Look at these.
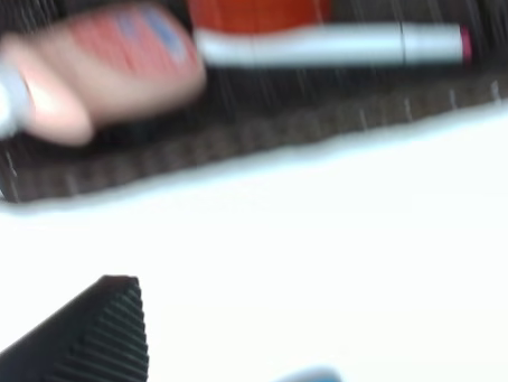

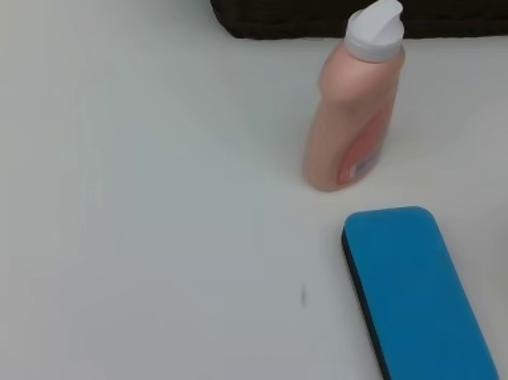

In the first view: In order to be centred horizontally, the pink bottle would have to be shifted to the right.
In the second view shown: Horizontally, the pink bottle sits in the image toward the right.
